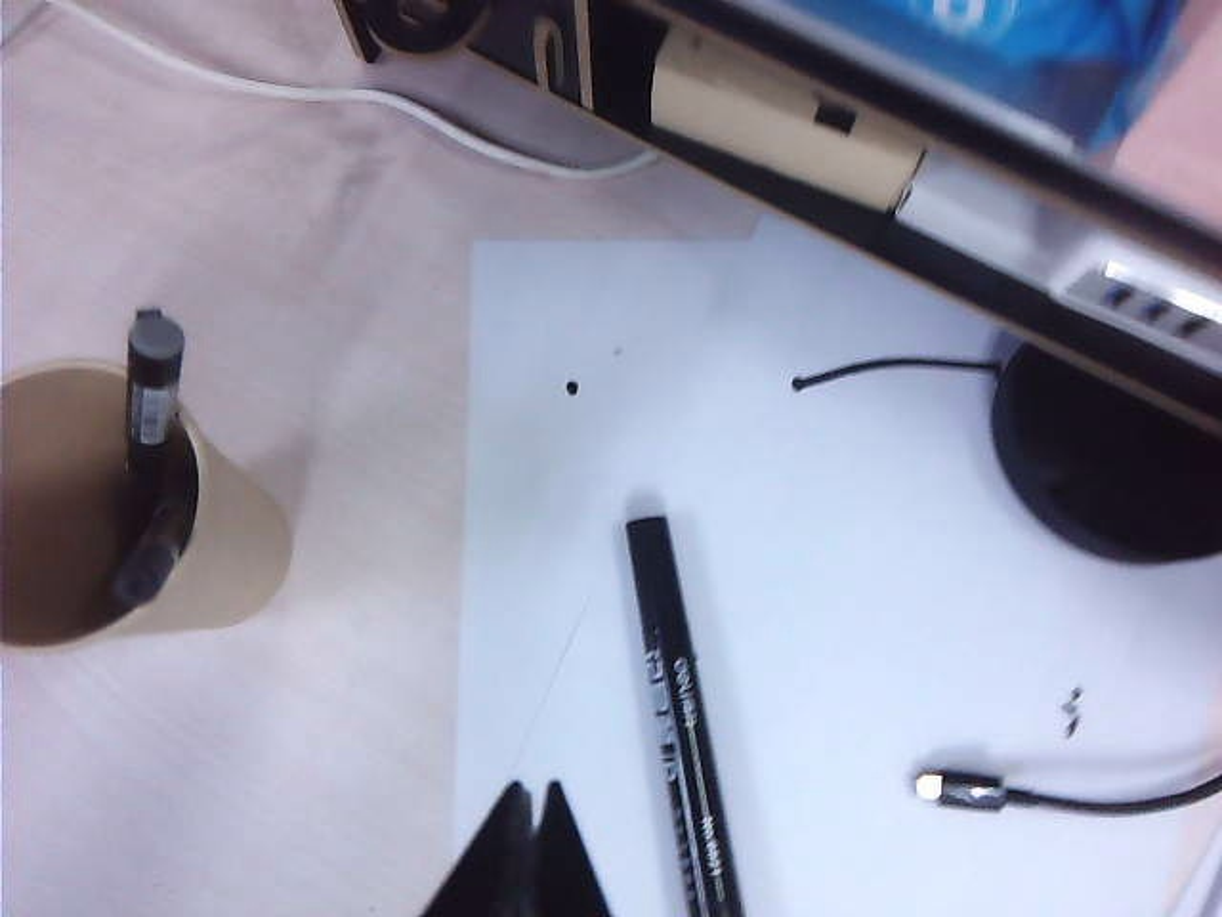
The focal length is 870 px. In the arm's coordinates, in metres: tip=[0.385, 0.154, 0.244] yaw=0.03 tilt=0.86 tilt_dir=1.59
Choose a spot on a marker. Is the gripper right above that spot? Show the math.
Marker: pixel (707, 864)
Where the gripper would land: (591, 755)
Offset right in the picture ≈ 0.038 m
Offset up in the picture ≈ -0.030 m
Picture right, in the arm's axes = (cos(yaw), sin(yaw)) = (cos(0.03), sin(0.03)) = (1.000, 0.030)
Picture up, in the arm's axes = (-sin(yaw), cos(yaw)) = (-0.030, 1.000)
Move = offset right * picture right + offset up * picture up = 0.038 * (1.000, 0.030) + (-0.030) * (-0.030, 1.000) = (0.039, -0.029) m
New position = tip + move = (0.385, 0.154) + (0.039, -0.029) = (0.424, 0.125) m
Length of the move = sqrt(0.039^2 + (-0.029)^2) = 0.049 m
Lined up (within 0.02 m)? 0.049 >= 0.02, so no
